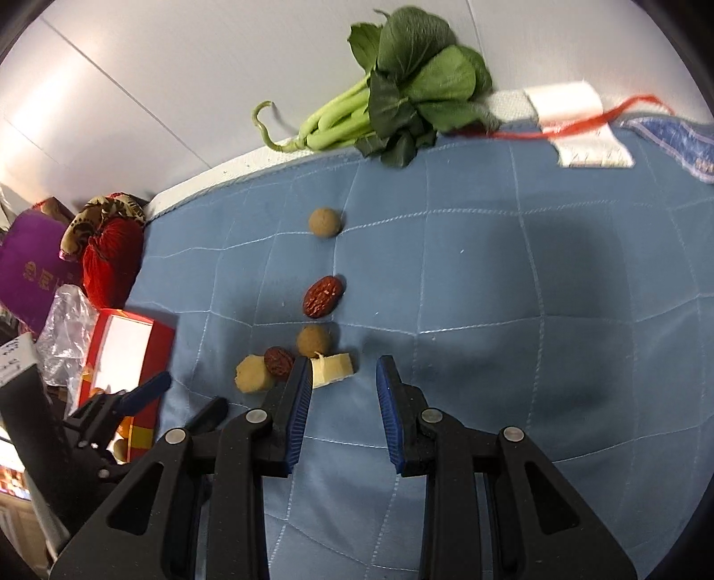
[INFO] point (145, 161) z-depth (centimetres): 35
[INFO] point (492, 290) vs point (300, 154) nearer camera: point (492, 290)
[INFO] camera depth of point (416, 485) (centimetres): 11
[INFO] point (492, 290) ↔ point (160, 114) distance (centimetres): 43
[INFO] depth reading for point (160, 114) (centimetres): 26
